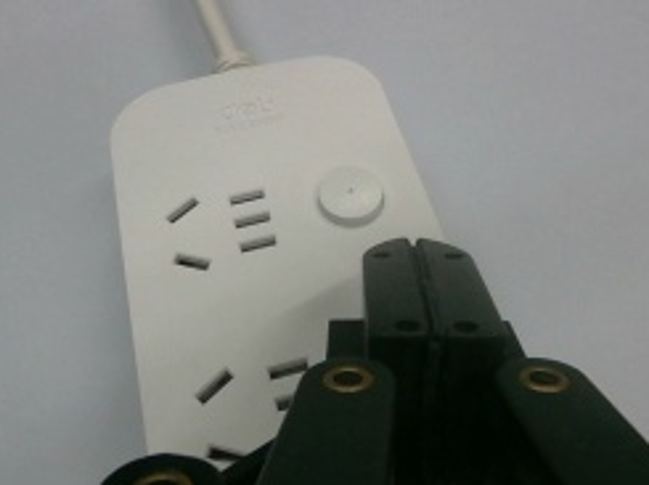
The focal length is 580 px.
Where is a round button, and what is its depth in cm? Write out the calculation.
Pixel: (348, 197)
Edge pixels: (316, 197), (382, 197)
Size in the image = 382 − 316 = 66 px
Physical size ≈ 1.5 cm
Distance from the camera = focal length × physical size / size in the image = 580 × 1.5 / 66 = 13.2 cm
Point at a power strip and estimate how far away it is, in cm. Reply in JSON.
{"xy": [263, 200], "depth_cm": 13.2}
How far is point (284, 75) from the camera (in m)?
0.148
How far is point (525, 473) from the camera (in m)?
0.069
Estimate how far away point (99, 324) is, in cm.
15.3
